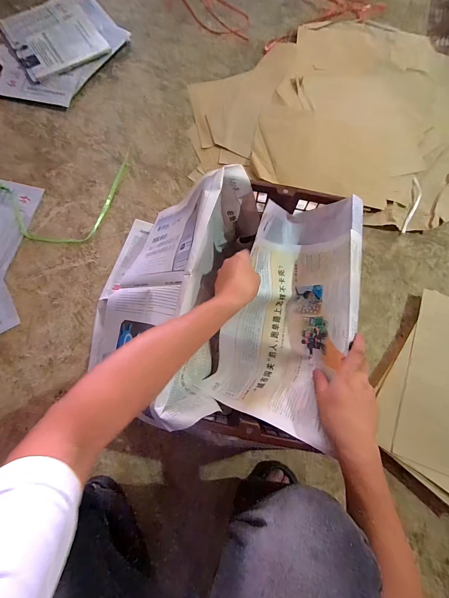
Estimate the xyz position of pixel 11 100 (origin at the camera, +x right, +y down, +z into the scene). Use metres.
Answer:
(-0.737, -0.686, 0.946)

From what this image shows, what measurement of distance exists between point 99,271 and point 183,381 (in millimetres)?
464

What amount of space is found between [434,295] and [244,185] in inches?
23.95

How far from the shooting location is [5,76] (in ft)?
3.064

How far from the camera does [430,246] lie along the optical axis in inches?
32.41

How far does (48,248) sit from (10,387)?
0.398 m

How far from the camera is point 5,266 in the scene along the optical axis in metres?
0.806

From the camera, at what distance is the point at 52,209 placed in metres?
0.854

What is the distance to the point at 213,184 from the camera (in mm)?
520

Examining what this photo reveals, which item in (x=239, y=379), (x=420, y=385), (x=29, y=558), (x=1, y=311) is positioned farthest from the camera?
(x=1, y=311)

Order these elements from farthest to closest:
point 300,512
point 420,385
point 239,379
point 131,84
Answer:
point 131,84 > point 420,385 > point 239,379 > point 300,512

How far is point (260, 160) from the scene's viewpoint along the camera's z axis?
873 millimetres

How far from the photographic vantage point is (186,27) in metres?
1.056

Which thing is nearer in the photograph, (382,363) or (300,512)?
(300,512)

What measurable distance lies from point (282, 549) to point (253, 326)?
353mm

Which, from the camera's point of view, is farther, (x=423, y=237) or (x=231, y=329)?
(x=423, y=237)

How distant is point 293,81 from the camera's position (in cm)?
91.2

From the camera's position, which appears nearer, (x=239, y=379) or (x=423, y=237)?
(x=239, y=379)

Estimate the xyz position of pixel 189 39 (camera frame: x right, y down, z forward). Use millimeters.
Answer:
(-132, -986, 1040)

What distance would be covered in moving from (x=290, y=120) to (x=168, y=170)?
424 millimetres

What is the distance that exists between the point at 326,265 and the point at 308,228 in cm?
9.6

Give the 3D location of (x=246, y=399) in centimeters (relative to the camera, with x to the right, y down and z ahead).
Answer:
(3.9, 17.9, 48.5)

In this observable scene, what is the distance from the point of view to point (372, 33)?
1025 mm
